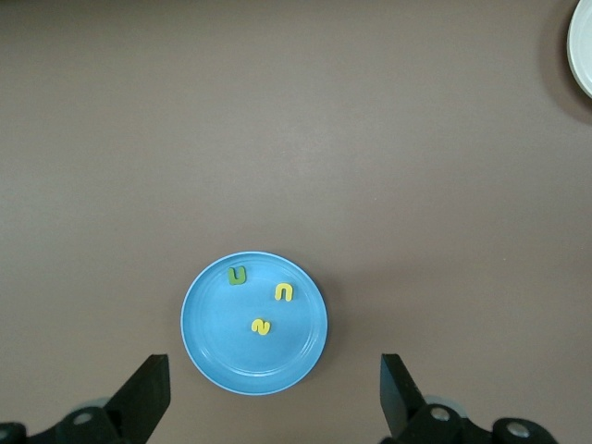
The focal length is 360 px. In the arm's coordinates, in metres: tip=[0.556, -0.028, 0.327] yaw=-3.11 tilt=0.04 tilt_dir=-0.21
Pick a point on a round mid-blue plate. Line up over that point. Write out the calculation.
Round mid-blue plate: pixel (247, 356)
Where the gripper would land: (300, 251)
Error right in the picture ≈ -0.077 m
Error up in the picture ≈ -0.145 m
Picture right, in the arm's axes = (cos(yaw), sin(yaw)) = (cos(-3.11), sin(-3.11)) = (-1.000, -0.032)
Picture up, in the arm's axes = (-sin(yaw), cos(yaw)) = (0.032, -1.000)
Move = error right * picture right + error up * picture up = -0.077 * (-1.000, -0.032) + (-0.145) * (0.032, -1.000) = (0.072, 0.147) m
New position = tip + move = (0.556, -0.028) + (0.072, 0.147) = (0.628, 0.119) m
Distance to move = sqrt(0.072^2 + 0.147^2) = 0.164 m
Lined up before the move (within 0.02 m)? 0.164 >= 0.02, so no
